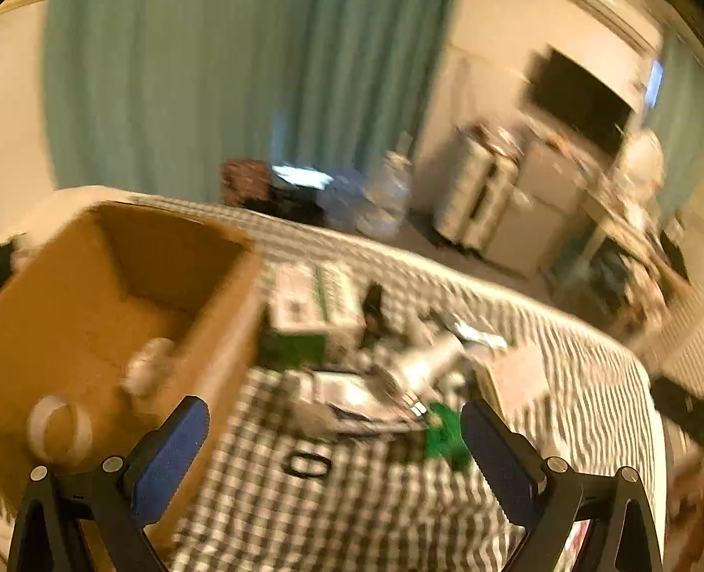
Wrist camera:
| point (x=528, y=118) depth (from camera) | 139.4 cm |
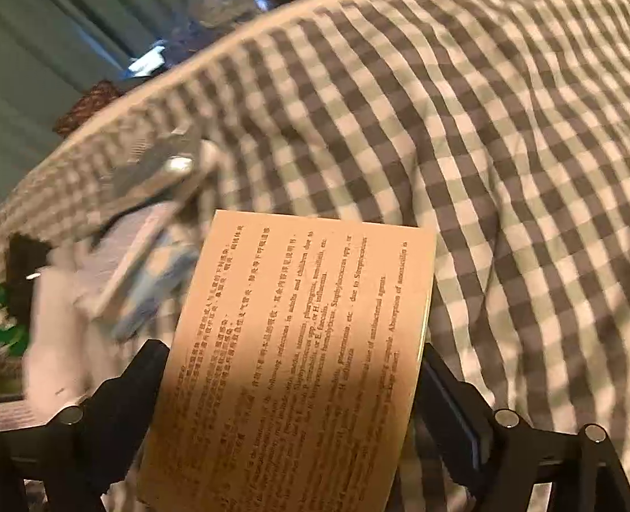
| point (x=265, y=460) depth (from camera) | 8.4 cm |
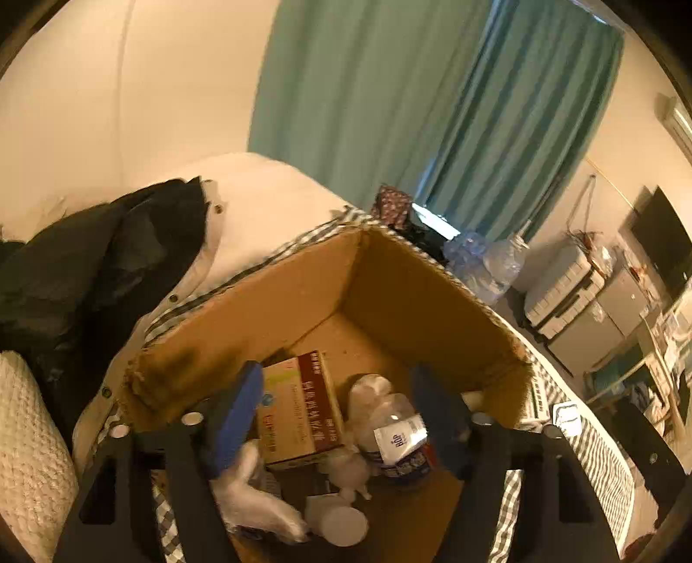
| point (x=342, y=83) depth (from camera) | 68.5 cm |
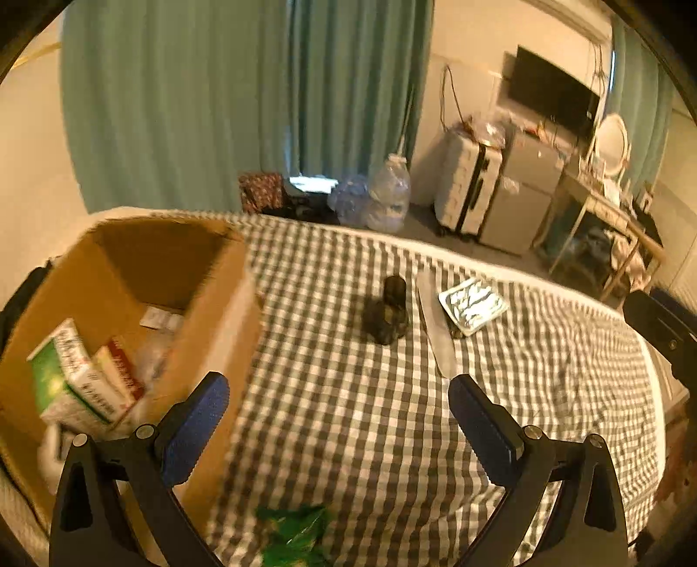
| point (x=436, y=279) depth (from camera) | 36.5 cm |
